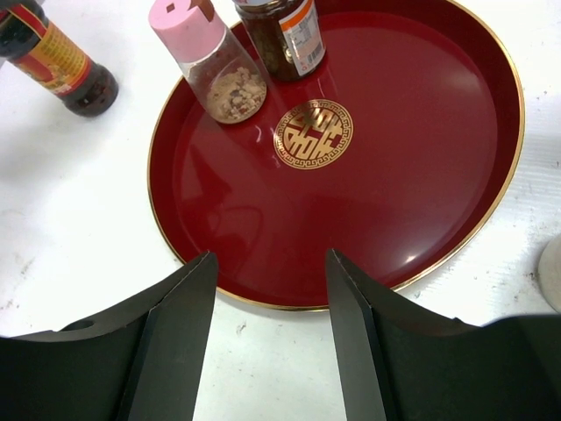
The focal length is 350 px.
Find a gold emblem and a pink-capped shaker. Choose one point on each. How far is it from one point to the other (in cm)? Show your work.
Gold emblem: at (313, 132), depth ≈ 29.8 cm
Pink-capped shaker: at (210, 61), depth ≈ 27.2 cm
Gap across the image ≈ 9.8 cm
Depth gap = 29.8 - 27.2 = 2.6 cm
Total distance = √(gap across the image² + depth gap²) = √(9.8² + 2.6²) = 10.1 cm
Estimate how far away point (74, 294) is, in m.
0.325
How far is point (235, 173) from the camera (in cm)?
30.9
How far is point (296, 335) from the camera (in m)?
0.246
